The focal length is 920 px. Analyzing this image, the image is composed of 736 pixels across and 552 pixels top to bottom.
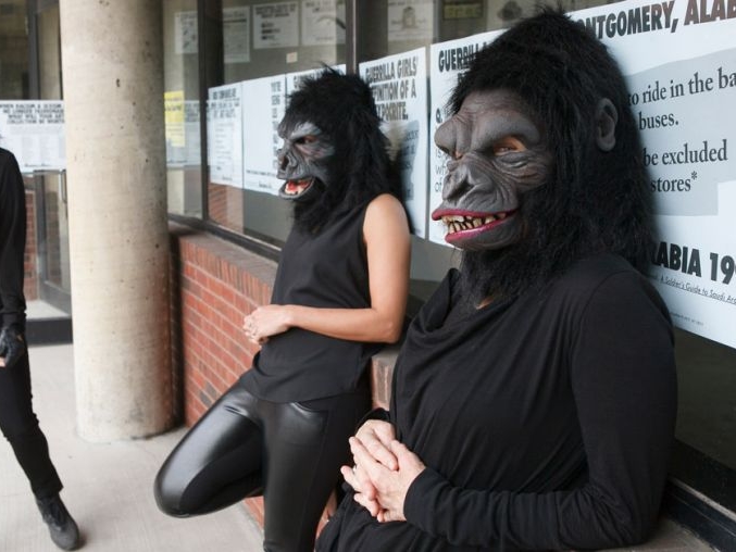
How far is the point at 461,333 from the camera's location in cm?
161

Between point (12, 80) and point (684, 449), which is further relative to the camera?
point (12, 80)

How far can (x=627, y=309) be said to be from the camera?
4.64 ft

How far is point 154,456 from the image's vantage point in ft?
15.8

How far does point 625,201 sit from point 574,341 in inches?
12.0

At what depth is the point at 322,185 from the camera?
110 inches

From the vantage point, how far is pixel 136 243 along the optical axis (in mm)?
4889

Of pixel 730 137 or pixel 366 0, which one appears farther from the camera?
pixel 366 0

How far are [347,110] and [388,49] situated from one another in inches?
20.4

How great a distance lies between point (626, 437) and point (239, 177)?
3.59 meters

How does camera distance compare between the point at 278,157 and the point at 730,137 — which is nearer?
the point at 730,137

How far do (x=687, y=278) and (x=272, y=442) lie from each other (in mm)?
1509

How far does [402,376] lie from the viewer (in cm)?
177

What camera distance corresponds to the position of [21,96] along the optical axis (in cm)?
794

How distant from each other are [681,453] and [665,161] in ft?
1.97

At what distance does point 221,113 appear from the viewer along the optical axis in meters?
5.00

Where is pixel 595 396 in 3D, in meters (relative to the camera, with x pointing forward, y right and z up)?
(1.41, 0.34, -0.18)

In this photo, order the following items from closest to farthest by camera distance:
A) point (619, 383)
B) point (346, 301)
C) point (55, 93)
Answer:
point (619, 383) < point (346, 301) < point (55, 93)

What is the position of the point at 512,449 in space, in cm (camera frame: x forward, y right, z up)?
(155, 24, -29)

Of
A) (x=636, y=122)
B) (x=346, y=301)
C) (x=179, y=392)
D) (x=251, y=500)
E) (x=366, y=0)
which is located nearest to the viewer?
(x=636, y=122)

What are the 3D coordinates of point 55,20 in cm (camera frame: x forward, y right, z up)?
(725, -250, 205)

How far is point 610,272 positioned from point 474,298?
12.1 inches

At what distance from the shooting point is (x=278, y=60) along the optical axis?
14.1 ft
